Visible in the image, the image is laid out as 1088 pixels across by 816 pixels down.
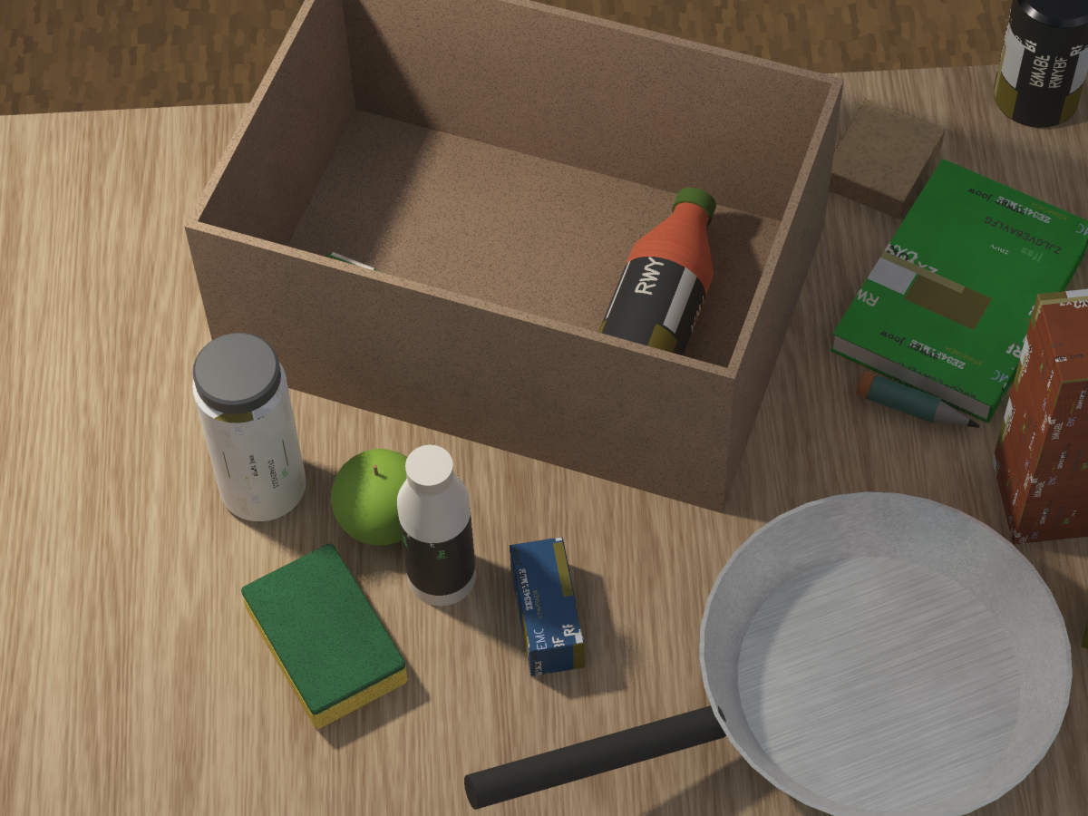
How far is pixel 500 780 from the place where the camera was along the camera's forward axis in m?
1.464

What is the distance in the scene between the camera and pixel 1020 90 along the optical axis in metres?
1.792

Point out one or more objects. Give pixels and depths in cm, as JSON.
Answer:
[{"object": "sponge", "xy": [325, 636], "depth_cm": 156.9}, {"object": "marker", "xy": [909, 401], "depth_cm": 167.2}]

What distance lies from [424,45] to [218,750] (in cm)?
54.1

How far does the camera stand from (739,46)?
2.950 m

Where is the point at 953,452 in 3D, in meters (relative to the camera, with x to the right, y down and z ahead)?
(0.287, 0.032, 1.669)

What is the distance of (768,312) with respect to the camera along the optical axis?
158.0 cm

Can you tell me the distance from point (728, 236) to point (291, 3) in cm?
136.9

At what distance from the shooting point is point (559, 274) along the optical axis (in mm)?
1754

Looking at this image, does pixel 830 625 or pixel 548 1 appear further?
pixel 548 1

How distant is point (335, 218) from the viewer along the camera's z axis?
1.785 m

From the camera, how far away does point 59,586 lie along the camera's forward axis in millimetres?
1625

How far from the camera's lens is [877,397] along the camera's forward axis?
5.512 feet

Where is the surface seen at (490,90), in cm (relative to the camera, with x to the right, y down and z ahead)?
(-3.9, -23.6, 176.5)

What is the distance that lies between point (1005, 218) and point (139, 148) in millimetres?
659

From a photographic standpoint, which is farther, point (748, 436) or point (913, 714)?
point (748, 436)

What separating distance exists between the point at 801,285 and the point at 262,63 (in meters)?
1.368

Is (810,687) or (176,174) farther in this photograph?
(176,174)
